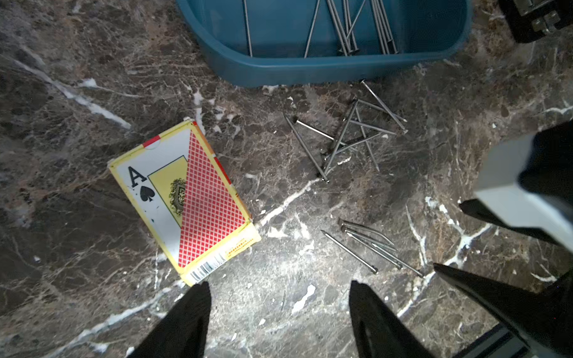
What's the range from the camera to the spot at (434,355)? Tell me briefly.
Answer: Roughly 254 millimetres from the viewpoint.
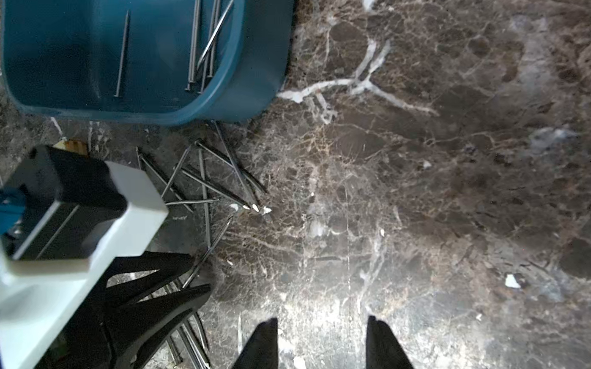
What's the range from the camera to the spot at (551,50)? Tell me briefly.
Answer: Roughly 124 millimetres from the viewpoint.
